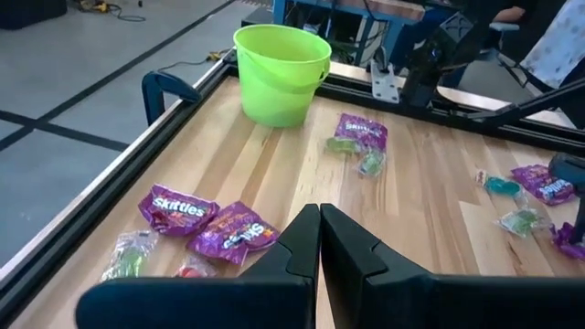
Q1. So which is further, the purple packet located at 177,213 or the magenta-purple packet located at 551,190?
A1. The magenta-purple packet is the farther one.

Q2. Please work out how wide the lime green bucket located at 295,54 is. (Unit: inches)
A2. Looks like 5.0 in.

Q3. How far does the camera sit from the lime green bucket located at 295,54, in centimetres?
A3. 50.5 cm or so.

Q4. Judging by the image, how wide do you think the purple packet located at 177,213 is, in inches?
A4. Probably around 2.9 in.

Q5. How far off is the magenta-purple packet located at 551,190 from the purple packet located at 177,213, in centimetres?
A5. Best guess: 52.5 cm.

